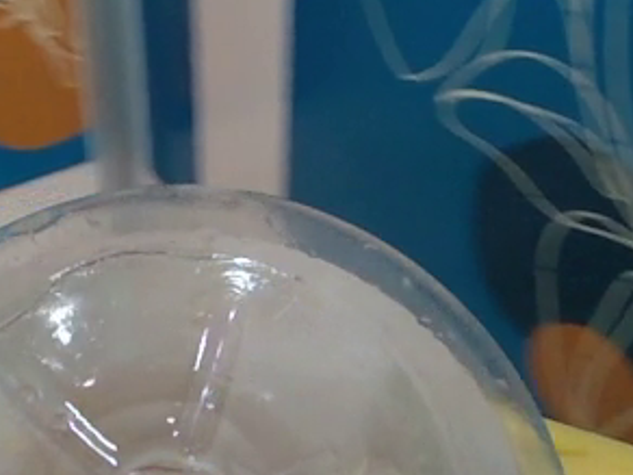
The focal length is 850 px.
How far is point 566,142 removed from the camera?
0.350 m

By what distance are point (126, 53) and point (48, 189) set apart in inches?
6.04

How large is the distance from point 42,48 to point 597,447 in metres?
0.650

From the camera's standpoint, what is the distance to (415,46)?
1.316 ft

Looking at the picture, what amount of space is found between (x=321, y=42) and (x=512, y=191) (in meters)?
0.139

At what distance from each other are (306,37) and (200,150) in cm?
19.3

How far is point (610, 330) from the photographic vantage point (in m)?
0.368

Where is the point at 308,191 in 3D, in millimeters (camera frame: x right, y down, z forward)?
(-6, -28, 526)

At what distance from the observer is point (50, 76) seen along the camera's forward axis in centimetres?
68.1

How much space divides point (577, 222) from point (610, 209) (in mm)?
18

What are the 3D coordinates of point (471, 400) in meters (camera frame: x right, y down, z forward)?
(0.015, 0.016, 0.091)

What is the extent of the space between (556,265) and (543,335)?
0.124ft

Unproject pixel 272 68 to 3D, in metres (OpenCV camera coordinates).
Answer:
(-0.027, -0.102, 0.512)

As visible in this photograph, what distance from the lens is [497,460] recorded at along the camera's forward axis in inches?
3.29

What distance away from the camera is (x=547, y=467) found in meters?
0.081

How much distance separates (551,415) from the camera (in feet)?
1.364

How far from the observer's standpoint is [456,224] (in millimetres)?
422

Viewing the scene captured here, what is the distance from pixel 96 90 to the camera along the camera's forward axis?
706 mm
